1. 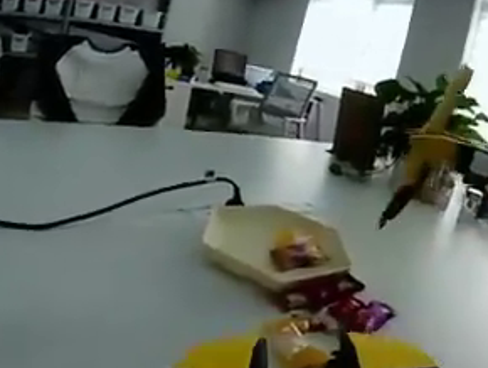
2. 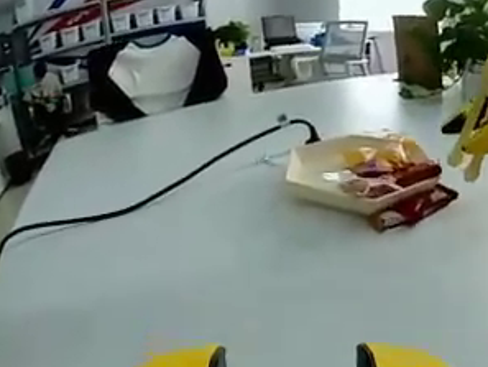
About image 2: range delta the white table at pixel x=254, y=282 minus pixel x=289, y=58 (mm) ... -2673
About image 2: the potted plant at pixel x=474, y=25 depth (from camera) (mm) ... 705
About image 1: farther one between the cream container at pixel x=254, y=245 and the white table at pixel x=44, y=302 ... cream container
